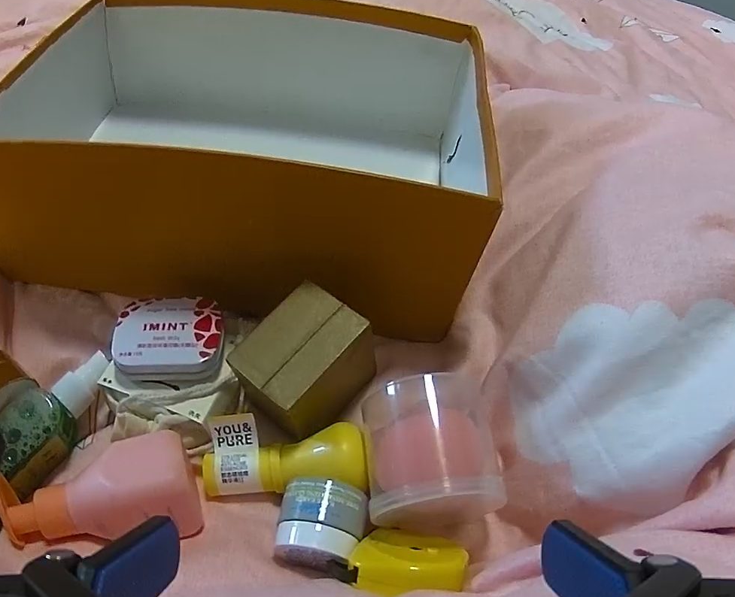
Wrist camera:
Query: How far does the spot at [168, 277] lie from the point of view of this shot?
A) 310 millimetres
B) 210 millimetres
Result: A
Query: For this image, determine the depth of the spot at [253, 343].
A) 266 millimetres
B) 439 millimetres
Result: A
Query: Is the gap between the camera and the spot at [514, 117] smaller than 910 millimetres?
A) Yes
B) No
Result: A
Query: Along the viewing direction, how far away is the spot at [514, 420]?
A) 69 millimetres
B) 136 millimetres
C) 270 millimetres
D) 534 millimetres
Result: C
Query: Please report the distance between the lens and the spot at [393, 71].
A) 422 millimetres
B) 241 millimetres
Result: A
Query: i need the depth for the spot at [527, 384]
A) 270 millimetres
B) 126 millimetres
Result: A
